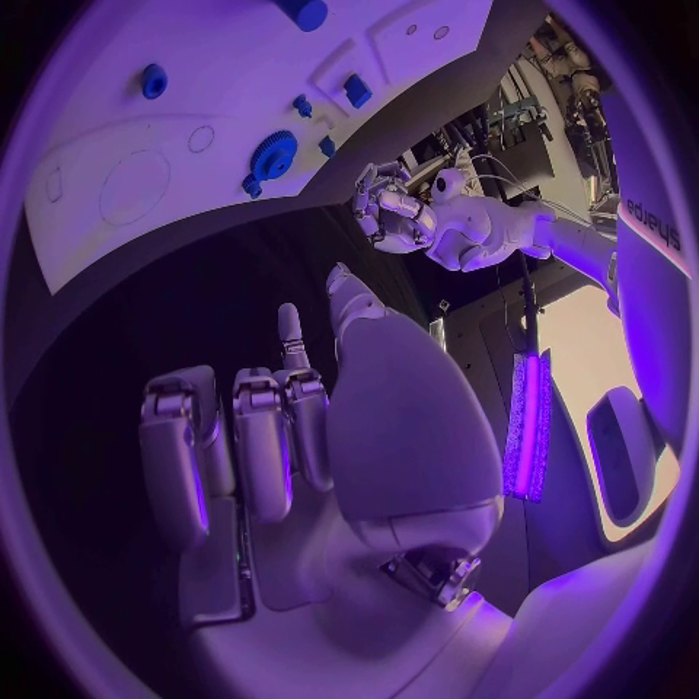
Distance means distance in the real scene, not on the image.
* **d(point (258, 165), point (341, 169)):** 28.6 cm
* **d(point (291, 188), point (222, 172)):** 17.7 cm
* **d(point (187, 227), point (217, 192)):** 5.7 cm
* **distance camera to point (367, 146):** 34.5 cm
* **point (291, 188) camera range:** 30.5 cm
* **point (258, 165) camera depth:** 17.3 cm
